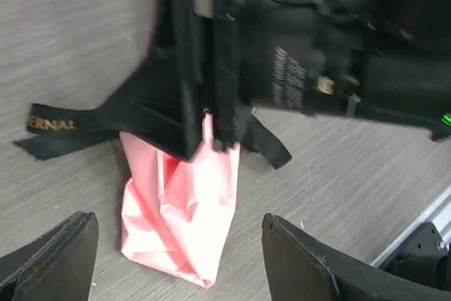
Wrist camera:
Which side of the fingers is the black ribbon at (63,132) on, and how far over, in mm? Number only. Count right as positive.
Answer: -112
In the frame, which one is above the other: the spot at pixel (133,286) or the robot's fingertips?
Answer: the robot's fingertips
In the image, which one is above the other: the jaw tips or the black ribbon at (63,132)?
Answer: the black ribbon at (63,132)
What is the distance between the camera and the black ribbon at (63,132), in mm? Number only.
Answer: 364
